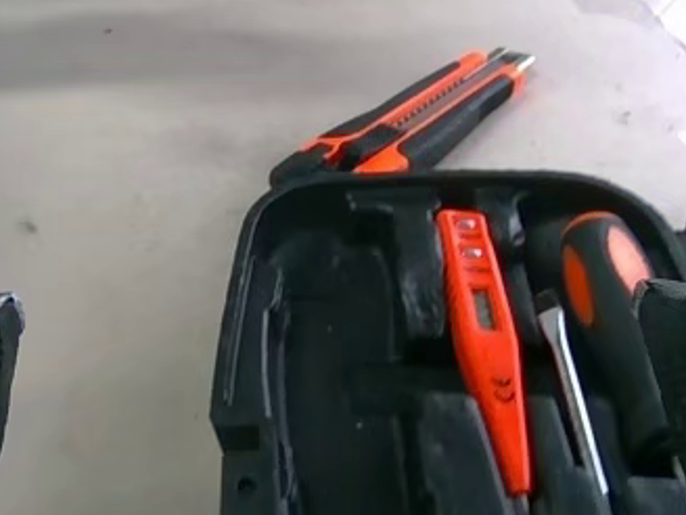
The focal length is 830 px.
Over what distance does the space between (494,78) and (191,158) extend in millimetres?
131

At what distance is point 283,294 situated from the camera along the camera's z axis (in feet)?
0.834

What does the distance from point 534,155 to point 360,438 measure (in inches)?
5.90

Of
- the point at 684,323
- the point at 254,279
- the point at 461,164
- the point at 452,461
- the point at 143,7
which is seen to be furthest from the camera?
the point at 143,7

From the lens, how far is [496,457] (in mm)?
211

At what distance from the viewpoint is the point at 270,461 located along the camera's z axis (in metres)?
0.200

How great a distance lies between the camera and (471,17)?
407 millimetres

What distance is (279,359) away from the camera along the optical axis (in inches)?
9.42

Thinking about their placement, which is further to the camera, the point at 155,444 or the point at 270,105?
the point at 270,105

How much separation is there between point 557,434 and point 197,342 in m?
0.107

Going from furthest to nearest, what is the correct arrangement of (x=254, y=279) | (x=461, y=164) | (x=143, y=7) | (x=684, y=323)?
(x=143, y=7) → (x=461, y=164) → (x=254, y=279) → (x=684, y=323)

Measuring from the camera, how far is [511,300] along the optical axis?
25.4 centimetres

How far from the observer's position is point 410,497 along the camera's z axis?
21.2 centimetres

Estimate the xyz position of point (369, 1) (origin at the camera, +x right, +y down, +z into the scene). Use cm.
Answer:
(1.3, -13.0, 42.0)

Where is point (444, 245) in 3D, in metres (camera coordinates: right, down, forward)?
(0.031, -0.004, 0.261)

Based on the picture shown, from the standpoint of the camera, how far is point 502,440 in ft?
0.698

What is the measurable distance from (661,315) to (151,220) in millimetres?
224

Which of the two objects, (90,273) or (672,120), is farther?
(672,120)

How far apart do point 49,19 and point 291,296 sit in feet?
0.774

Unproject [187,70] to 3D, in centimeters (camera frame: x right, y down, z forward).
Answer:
(-7.1, -8.5, 37.0)

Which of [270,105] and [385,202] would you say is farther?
[270,105]

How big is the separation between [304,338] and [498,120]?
0.481 ft

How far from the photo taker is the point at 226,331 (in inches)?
8.87
